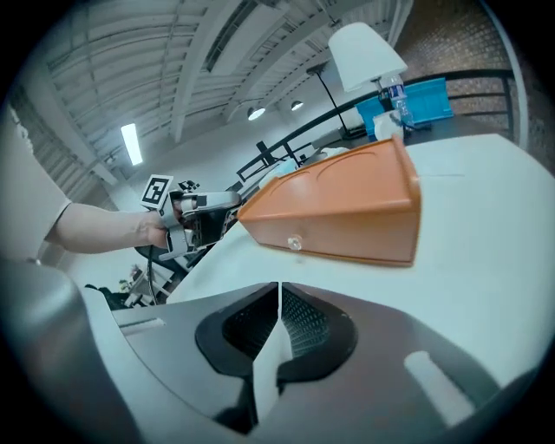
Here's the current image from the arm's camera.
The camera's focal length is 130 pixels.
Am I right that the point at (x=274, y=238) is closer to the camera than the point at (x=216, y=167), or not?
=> yes
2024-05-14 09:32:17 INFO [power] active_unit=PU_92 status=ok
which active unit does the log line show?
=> The active unit is PU_92.
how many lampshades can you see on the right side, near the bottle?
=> Just one
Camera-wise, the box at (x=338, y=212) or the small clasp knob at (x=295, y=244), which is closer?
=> the box
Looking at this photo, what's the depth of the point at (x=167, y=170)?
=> 2869mm
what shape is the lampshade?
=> It's a tapered cone with the top cut off, narrower at the top than at the bottom.
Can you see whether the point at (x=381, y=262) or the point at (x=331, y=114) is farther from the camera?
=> the point at (x=331, y=114)
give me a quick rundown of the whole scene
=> A gripper is in the foreground over a white table, with an orange-brown container right ahead of it. A person's arm on the left is holding another device with a black and white marker on it. Behind the table there's a lamp, a bottle, something bright blue and a dark railing, under a high white ceiling.
